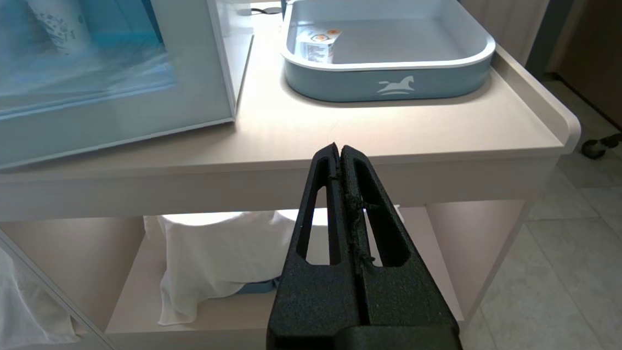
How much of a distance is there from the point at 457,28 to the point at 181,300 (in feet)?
2.69

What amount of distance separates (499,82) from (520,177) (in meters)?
0.17

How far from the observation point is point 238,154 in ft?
1.52

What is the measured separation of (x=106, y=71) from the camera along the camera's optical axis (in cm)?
52.8

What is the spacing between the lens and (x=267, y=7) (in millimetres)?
898

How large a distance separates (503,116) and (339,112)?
232 millimetres

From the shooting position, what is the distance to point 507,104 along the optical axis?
1.718 feet

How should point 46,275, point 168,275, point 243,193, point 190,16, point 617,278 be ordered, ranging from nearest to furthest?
point 190,16, point 243,193, point 46,275, point 168,275, point 617,278

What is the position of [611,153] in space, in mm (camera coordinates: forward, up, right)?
(1711, 105, 1455)

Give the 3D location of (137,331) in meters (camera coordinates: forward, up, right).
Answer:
(0.806, -0.360, -0.399)

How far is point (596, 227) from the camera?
143.2 cm

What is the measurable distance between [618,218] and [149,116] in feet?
5.91

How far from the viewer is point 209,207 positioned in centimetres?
51.0

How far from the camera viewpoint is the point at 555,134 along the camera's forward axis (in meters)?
0.47

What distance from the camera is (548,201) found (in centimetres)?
151.6

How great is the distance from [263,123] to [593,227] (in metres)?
1.55

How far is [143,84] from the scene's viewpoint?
1.496 feet

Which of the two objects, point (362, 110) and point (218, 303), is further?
point (218, 303)

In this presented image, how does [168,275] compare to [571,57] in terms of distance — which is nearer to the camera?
[168,275]

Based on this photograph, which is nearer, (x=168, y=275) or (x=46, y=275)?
(x=46, y=275)

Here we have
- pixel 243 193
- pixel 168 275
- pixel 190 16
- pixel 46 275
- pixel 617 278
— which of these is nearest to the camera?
pixel 190 16

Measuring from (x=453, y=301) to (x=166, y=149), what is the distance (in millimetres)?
702

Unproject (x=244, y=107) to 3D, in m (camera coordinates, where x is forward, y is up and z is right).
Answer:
(0.547, 0.104, -0.103)
